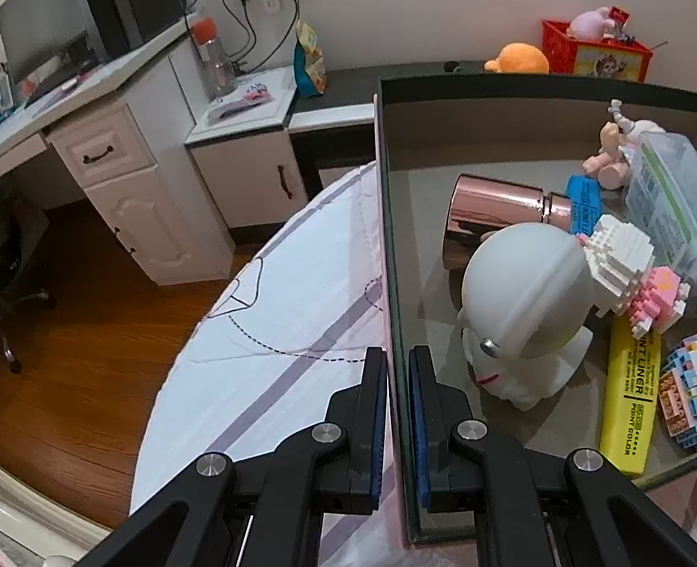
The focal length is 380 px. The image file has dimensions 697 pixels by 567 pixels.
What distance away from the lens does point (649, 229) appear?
5.55 inches

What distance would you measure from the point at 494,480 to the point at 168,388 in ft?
0.54

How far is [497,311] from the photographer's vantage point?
101mm

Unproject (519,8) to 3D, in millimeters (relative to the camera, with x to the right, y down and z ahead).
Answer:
(516, -868, 857)

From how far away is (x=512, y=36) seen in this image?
942 millimetres

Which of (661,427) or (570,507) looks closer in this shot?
(570,507)

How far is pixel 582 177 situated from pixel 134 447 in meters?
1.16

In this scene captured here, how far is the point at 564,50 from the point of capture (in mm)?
797

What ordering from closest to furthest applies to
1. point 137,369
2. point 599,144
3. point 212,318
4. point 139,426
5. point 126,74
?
point 212,318
point 599,144
point 126,74
point 139,426
point 137,369

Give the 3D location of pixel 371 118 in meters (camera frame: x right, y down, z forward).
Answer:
(0.049, -0.410, 0.870)

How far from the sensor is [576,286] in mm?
95

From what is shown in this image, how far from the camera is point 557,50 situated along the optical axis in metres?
0.84

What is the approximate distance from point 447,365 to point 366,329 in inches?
1.61

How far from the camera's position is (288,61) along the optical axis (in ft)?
3.50

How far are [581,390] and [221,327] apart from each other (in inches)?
6.77

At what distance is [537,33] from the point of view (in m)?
0.92

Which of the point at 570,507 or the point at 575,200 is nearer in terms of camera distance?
the point at 570,507

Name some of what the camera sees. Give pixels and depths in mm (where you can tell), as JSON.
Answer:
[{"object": "dark-rimmed box", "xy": [390, 202]}, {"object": "clear plastic case", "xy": [676, 202]}, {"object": "rose-gold cup", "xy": [493, 208], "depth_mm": 142}, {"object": "yellow highlighter", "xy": [633, 397], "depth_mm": 112}, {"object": "bed", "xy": [293, 287], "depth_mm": 193}, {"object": "doll", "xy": [615, 147], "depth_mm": 166}]
